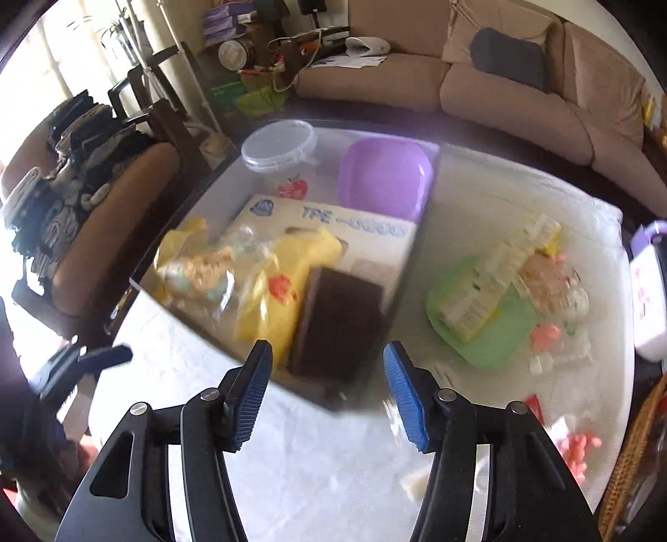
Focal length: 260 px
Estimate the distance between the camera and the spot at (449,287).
~284 mm
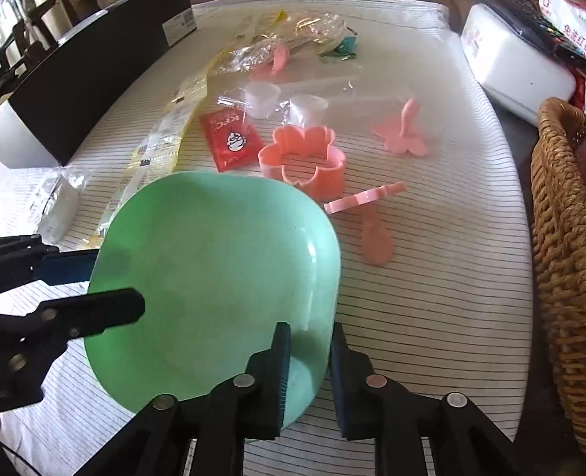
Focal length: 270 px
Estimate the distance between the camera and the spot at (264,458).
~98 mm
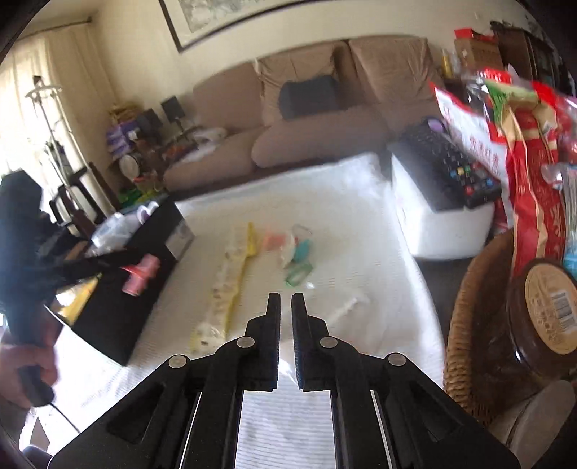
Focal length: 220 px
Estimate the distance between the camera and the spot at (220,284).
~335 mm
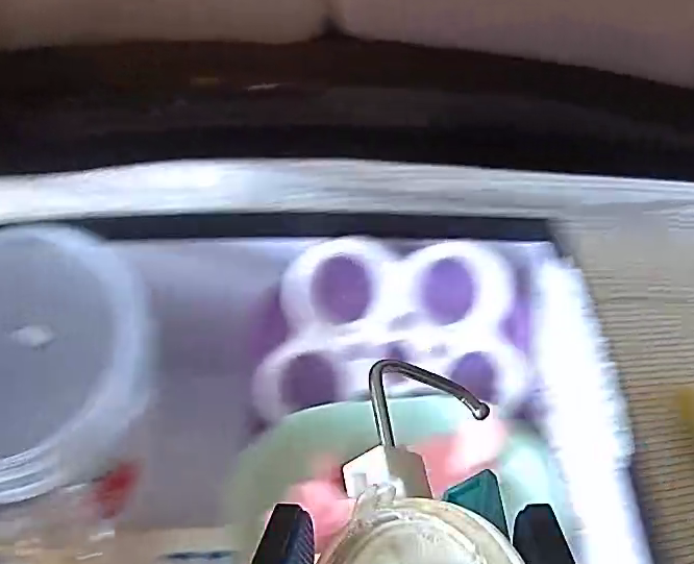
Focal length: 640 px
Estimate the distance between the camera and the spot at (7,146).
~958 mm
